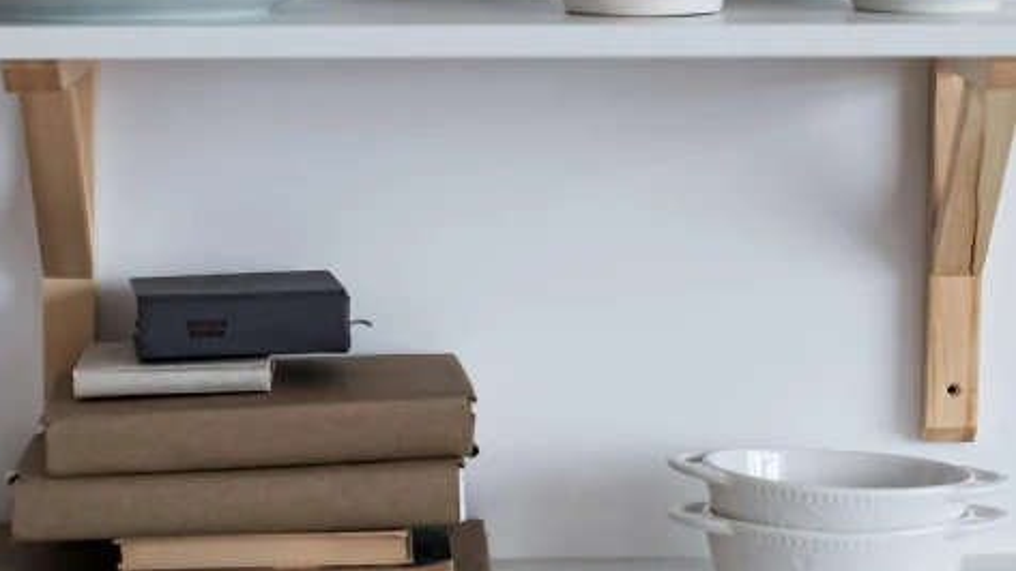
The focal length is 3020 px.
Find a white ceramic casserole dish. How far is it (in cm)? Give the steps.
Pixel: (836, 486)
Endpoints: (673, 469), (995, 490)
Size in the image = √((995 − 673)² + (490 − 469)²) = 323 px
Actual size ≈ 16.1 cm
Distance from the camera = focal length × actual size ÷ size in the image = 3020 × 16.1 ÷ 323 = 150.5 cm
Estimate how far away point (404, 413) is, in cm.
149.1
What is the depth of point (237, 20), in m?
1.461
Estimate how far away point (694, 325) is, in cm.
162.8
